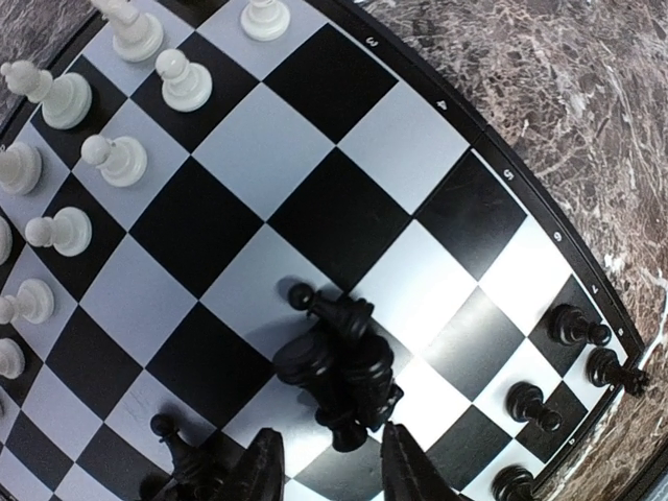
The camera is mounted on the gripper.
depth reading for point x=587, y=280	118 mm.
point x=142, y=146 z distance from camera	97 mm.
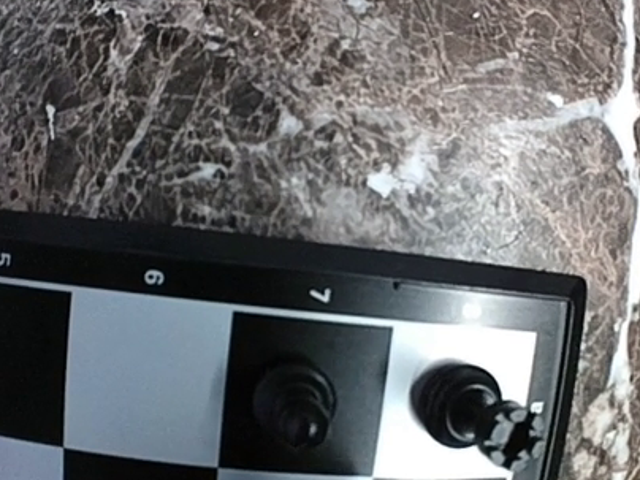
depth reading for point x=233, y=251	102 mm.
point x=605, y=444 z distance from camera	131 mm.
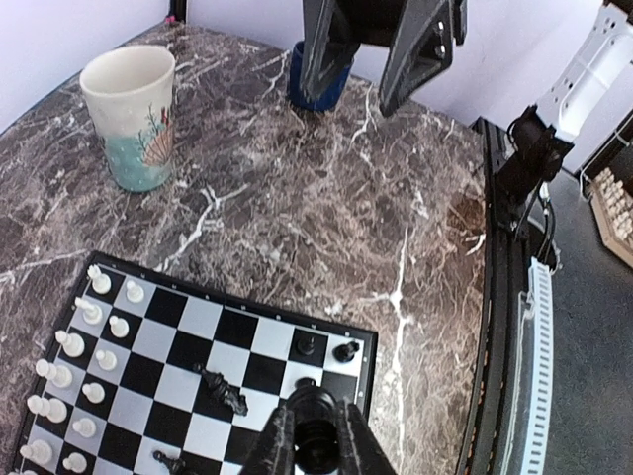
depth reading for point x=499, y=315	359 mm.
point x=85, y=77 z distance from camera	243 mm.
